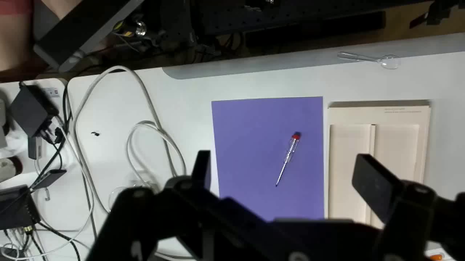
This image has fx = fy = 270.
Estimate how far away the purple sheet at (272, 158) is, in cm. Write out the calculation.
Real span ≈ 25.6 cm
Endpoints: (217, 161), (323, 157)
Span in the image = √((323 − 217)² + (161 − 157)²) = 106 px
Distance = focal length × real span ÷ span in the image = 270 × 25.6 ÷ 106 = 65.2 cm
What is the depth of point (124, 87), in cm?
70.9
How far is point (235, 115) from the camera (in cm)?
64.1
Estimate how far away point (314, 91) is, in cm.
58.0
